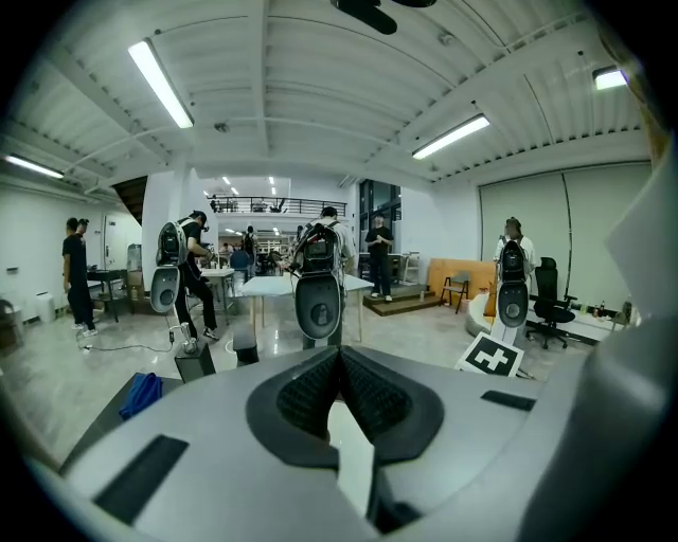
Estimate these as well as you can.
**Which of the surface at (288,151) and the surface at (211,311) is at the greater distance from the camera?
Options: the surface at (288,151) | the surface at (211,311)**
the surface at (288,151)

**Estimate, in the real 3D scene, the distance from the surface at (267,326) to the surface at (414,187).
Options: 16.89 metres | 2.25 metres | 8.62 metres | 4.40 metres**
4.40 metres

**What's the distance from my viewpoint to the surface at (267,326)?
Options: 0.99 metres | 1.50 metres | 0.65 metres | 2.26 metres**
2.26 metres

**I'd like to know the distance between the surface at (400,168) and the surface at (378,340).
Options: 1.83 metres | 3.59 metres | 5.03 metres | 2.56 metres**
3.59 metres

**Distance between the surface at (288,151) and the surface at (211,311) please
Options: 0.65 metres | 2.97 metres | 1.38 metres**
2.97 metres

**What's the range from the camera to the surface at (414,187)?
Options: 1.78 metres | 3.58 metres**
3.58 metres

